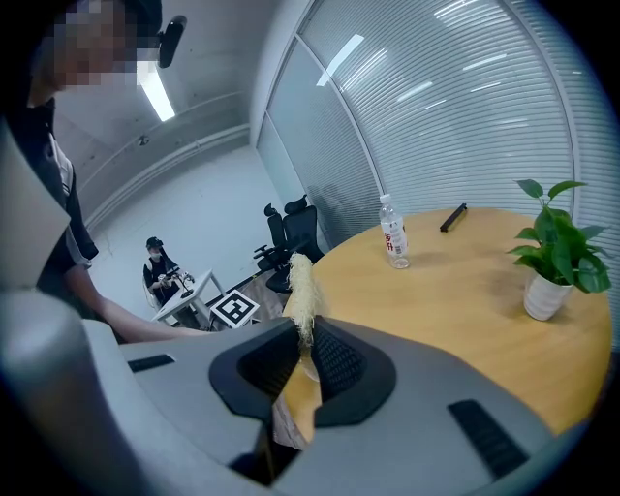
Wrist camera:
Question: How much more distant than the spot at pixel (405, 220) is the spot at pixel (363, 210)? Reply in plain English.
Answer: How much farther the spot at pixel (363, 210) is than the spot at pixel (405, 220) from the camera: 0.53 m.

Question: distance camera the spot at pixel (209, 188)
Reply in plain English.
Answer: From the lens, the spot at pixel (209, 188) is about 2.49 m away.

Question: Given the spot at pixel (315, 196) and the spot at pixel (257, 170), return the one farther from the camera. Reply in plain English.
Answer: Comparing the spot at pixel (257, 170) and the spot at pixel (315, 196), the more distant object is the spot at pixel (257, 170).

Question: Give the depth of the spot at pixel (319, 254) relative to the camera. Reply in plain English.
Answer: The spot at pixel (319, 254) sits 1.41 m from the camera.

